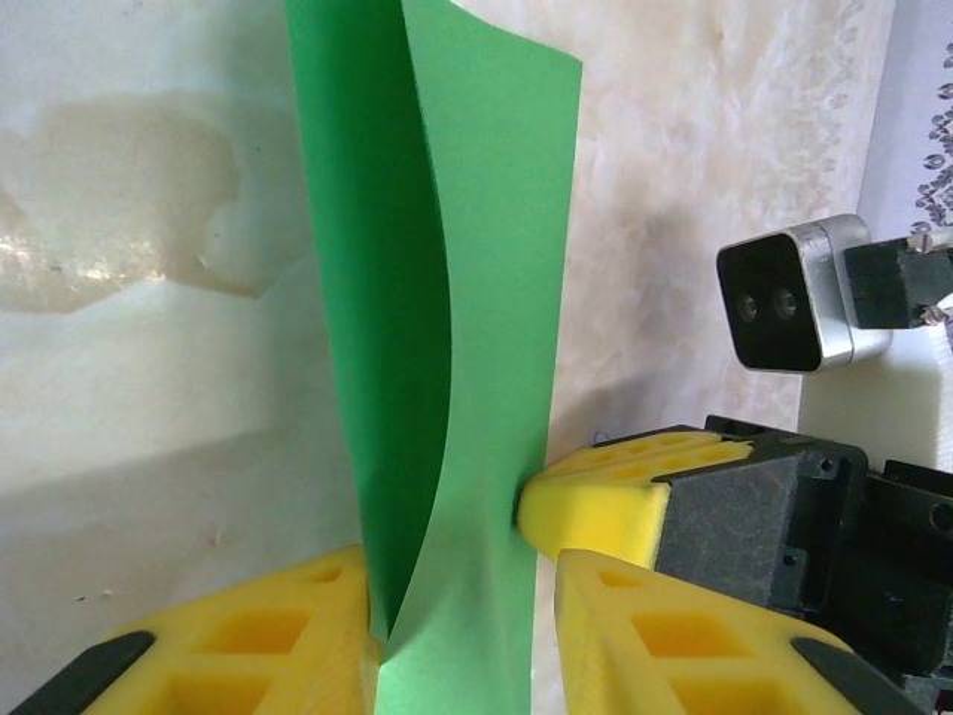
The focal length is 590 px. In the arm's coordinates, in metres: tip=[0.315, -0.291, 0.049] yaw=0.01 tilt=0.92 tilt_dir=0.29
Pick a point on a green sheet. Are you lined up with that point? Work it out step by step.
Green sheet: pixel (498, 96)
Spot straight below the gripper: (336, 513)
Error right in the picture: about 0.042 m
Error up in the picture: about 0.081 m
Picture right, in the arm's axes = (cos(yaw), sin(yaw)) = (cos(0.01), sin(0.01)) = (1.000, 0.010)
Picture up, in the arm's axes = (-sin(yaw), cos(yaw)) = (-0.010, 1.000)
Move = error right * picture right + error up * picture up = 0.042 * (1.000, 0.010) + 0.081 * (-0.010, 1.000) = (0.041, 0.081) m
Goal = tip + move = (0.315, -0.291) + (0.041, 0.081) = (0.356, -0.210) m
Distance to move = sqrt(0.041^2 + 0.081^2) = 0.091 m
Lined up (within 0.02 m)? 0.091 >= 0.02, so no
